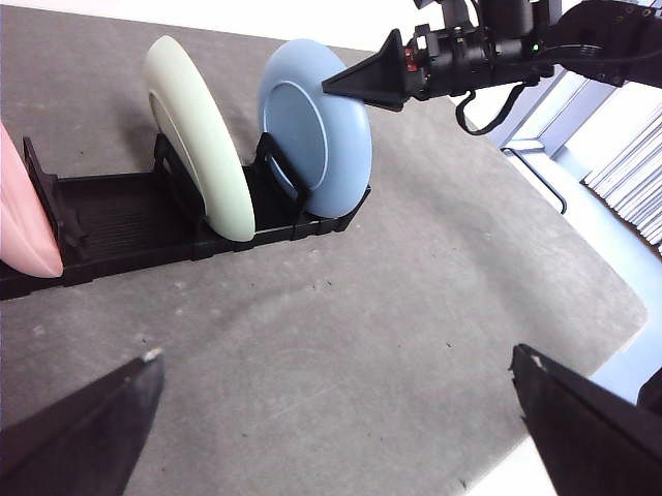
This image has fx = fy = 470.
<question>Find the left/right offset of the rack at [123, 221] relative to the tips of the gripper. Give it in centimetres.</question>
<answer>Left: 22.0 centimetres.</answer>
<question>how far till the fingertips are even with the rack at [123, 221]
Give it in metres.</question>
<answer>0.354 metres.</answer>
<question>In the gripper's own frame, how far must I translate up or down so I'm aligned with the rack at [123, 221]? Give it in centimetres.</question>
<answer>Down: 7.1 centimetres.</answer>
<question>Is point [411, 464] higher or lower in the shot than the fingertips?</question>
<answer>Lower.</answer>
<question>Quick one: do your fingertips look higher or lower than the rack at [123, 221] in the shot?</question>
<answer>Lower.</answer>
